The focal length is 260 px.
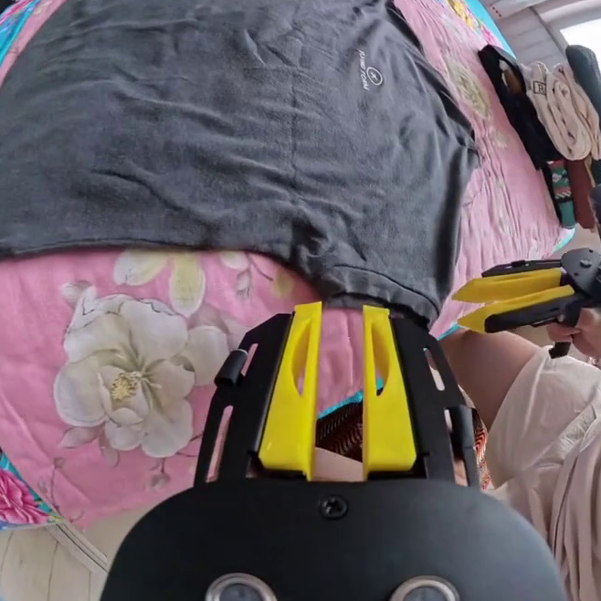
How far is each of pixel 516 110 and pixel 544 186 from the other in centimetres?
28.4

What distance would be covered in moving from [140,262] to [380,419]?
0.161 meters

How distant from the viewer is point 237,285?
18.2 cm

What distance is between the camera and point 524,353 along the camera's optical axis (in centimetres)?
35.6

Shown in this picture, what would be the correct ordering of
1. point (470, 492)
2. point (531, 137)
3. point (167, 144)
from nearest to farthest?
point (470, 492) → point (167, 144) → point (531, 137)

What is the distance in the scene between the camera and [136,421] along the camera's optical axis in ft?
0.492

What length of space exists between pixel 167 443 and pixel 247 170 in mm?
206

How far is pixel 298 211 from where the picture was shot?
0.193 metres

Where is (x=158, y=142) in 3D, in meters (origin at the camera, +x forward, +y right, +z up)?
(0.149, -0.104, 0.109)

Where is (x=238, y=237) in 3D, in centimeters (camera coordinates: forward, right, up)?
(17.6, -4.4, 4.3)

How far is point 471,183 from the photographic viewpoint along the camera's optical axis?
0.314m

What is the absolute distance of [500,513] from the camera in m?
0.034

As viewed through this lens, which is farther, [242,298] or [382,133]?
[382,133]

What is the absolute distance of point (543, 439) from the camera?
0.230 meters

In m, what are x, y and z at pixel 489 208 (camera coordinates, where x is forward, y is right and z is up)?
(0.343, 0.313, 0.160)

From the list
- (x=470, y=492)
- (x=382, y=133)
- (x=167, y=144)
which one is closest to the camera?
(x=470, y=492)

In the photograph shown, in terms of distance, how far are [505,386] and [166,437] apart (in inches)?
20.34

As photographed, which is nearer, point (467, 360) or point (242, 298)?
point (242, 298)

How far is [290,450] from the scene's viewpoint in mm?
63

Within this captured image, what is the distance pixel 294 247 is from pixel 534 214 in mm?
670

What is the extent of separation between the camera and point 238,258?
0.182 meters

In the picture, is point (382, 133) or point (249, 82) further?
point (382, 133)

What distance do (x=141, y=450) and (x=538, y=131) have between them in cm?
101.3
